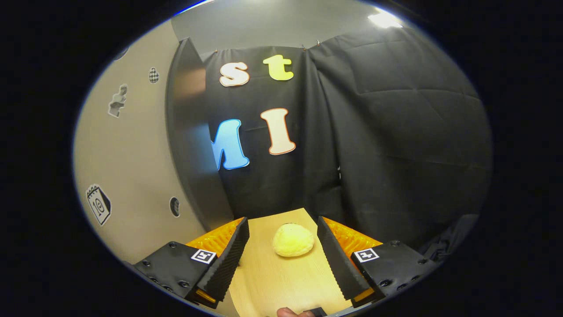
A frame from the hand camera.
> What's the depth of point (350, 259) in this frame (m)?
I'd estimate 0.062 m.
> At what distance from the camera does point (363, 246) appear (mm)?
Estimated at 75 mm.
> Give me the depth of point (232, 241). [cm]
The depth is 9.5 cm.
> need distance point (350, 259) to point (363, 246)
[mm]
They're about 21 mm apart.
